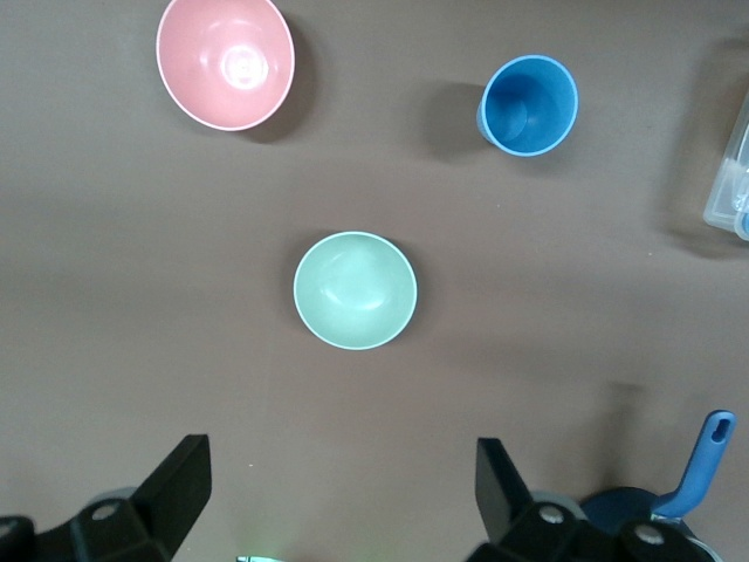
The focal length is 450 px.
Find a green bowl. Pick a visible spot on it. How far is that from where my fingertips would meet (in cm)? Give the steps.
Where the fingertips would meet: at (347, 447), depth: about 16.4 cm
Green bowl: at (355, 281), depth: about 54.0 cm
Forward = object depth - fingertip depth = 54.0 - 16.4 = 37.6 cm
Right of the fingertips: about -1.6 cm
Down from the fingertips: about -6.1 cm
Total distance = sqrt(forward^2 + right^2 + down^2) = sqrt(37.6^2 + (-1.6)^2 + (-6.1)^2) = 38.1 cm
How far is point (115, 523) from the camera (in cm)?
10.1
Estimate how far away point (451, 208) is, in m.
0.520
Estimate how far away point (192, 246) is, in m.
0.541
